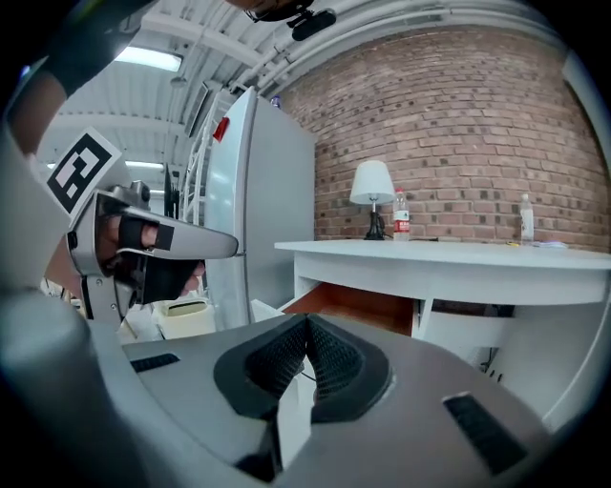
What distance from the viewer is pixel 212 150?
75.5 centimetres

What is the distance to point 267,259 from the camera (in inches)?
25.92

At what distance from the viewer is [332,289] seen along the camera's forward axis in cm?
47.7

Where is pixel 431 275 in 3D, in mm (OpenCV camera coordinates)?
(210, 56, 192)

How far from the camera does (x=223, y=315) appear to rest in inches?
26.99

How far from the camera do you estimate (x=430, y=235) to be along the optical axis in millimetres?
568

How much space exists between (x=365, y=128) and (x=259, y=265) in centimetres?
100.9

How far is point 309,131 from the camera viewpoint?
3.271 feet

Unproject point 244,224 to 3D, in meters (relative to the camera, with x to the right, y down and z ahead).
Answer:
(-0.249, -0.074, 0.559)

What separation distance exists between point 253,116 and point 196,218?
0.720 m

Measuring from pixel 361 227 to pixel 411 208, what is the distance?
290mm

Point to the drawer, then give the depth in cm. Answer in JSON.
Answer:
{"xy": [359, 308], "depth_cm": 42.9}

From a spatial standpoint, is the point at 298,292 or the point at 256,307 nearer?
the point at 256,307

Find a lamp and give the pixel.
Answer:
(373, 195)

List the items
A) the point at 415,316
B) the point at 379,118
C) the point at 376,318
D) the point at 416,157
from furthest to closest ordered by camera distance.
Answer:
the point at 379,118 > the point at 416,157 > the point at 376,318 > the point at 415,316

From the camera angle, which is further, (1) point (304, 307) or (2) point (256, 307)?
(1) point (304, 307)

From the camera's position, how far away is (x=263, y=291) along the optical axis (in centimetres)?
64.6

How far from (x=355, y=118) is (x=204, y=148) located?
1.072m

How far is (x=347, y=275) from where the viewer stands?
11.52 inches
